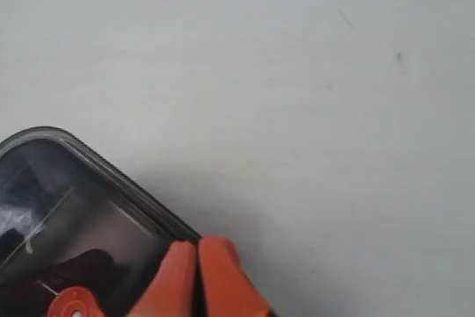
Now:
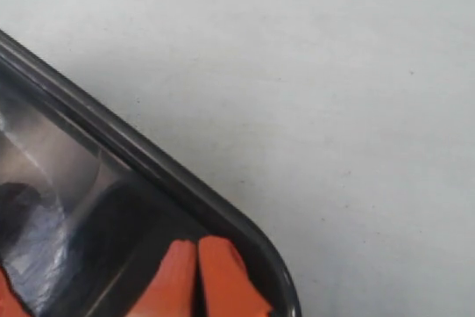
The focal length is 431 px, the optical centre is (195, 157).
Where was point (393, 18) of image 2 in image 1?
[326, 161]
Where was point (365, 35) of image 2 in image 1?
[310, 171]
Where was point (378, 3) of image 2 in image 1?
[317, 151]
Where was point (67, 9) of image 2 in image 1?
[123, 150]
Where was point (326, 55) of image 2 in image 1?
[285, 183]
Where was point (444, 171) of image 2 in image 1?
[359, 258]
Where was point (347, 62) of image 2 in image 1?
[298, 188]
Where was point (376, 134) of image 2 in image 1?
[317, 234]
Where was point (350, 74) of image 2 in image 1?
[300, 195]
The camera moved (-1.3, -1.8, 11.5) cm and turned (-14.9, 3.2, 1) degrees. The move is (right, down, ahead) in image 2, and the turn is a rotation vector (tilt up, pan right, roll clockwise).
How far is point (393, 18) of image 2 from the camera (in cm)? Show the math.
Same point in image 1: (326, 161)
Lens distortion: small
Without the rotation = (326, 161) rotated by (14.9, -3.2, -1) degrees = (303, 45)
Shift in x = 303 − 393 = -90 px
Pixels from centre = 303 − 195 = 108 px
Depth = (focal length × move right − pixels from centre × move ahead) / shift = (431 × (-1.3) − 108 × 11.5) / (-90) = (-560.3 − 1242) / (-90) = -1802.3 / (-90) = 20.0 cm
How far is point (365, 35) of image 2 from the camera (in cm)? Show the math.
Same point in image 1: (310, 171)
Lens distortion: small
Without the rotation = (310, 171) rotated by (14.9, -3.2, -1) degrees = (286, 56)
Shift in x = 286 − 365 = -79 px
Pixels from centre = 286 − 195 = 91 px
Depth = (focal length × move right − pixels from centre × move ahead) / shift = (431 × (-1.3) − 91 × 11.5) / (-79) = (-560.3 − 1046.5) / (-79) = -1606.8 / (-79) = 20.3 cm
